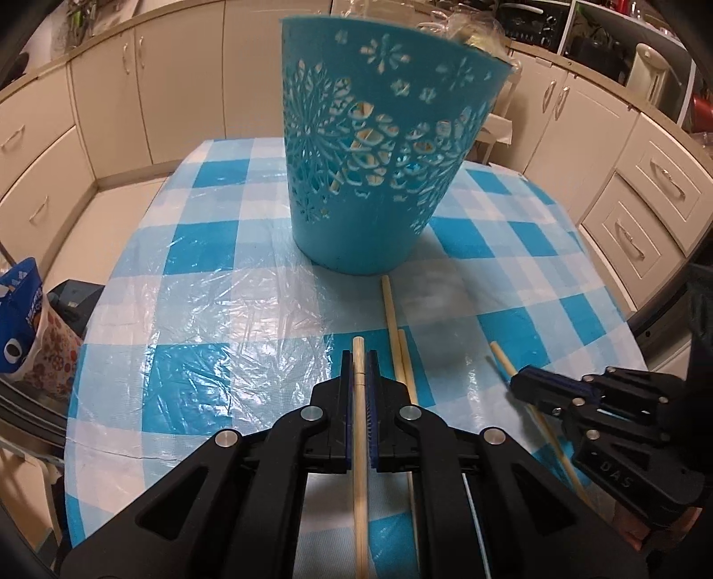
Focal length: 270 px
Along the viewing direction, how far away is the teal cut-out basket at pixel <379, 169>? Close to 12.1 cm.
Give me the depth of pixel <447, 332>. It's 17.7 cm away.
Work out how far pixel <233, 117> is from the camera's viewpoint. Somewhere near 84.0 cm.
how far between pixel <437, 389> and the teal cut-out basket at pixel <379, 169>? Just about 12.6 cm.
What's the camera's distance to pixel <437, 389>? Depth: 15.1 cm.
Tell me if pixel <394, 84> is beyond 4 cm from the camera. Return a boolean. True
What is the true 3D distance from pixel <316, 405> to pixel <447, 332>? Close to 11.8 cm.
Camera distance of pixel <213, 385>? 13.0 cm from the camera.
